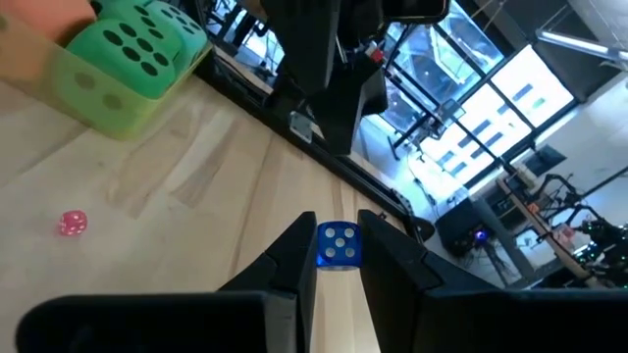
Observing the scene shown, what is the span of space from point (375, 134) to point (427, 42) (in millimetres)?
1415

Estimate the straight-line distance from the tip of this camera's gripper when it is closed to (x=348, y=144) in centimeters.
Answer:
8.9

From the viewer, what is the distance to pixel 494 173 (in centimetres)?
442.8

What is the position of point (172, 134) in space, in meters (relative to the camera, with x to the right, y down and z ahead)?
(-0.173, -0.050, 0.395)

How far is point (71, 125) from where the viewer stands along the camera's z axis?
0.30 meters

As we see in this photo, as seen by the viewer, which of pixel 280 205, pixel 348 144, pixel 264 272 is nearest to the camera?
pixel 264 272

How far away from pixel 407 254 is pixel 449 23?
16.019ft

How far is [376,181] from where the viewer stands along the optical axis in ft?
2.31

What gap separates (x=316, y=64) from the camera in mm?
138

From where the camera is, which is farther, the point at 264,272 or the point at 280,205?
the point at 280,205

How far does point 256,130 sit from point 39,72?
1.001 ft

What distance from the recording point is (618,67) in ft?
13.26

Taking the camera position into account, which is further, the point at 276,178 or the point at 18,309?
the point at 276,178

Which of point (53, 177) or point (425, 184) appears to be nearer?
point (53, 177)

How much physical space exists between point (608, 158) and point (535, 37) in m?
1.72

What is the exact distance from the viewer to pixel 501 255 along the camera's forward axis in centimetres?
324.4

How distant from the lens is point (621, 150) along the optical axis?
356.3 cm

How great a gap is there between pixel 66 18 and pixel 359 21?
262 millimetres

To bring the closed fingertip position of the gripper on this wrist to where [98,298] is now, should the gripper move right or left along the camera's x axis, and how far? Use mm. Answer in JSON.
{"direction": "left", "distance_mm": 34}

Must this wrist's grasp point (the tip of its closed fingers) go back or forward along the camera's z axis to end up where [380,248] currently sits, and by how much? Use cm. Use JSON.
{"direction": "back", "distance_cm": 3.1}

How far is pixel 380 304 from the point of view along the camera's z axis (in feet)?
0.27

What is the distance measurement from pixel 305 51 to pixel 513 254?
11.566 ft

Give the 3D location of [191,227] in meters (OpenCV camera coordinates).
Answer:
(-0.120, 0.053, 0.318)

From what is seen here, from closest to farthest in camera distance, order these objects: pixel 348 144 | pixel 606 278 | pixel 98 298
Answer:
pixel 98 298, pixel 348 144, pixel 606 278

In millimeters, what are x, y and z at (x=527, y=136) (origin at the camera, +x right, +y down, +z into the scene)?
(3091, -548, 4534)

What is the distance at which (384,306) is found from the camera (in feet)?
0.26

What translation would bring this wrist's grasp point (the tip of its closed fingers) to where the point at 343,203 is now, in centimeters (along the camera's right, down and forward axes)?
(4.8, 3.3, 47.2)
